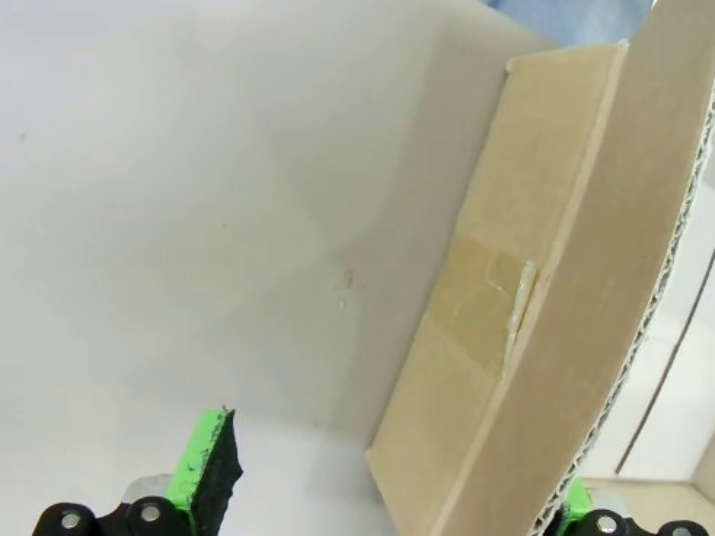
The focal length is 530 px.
Judging from the image, how far is the spot at pixel (58, 354) from the spot at pixel (519, 31)? Answer in meters.

Close to 0.315 m.

What is the distance between the camera and the spot at pixel (415, 490)? Answer in meters.

Somewhere near 0.242 m.

How far does the camera sit from the spot at pixel (179, 28)? Answer in meters.

Roughly 0.235 m from the viewpoint.

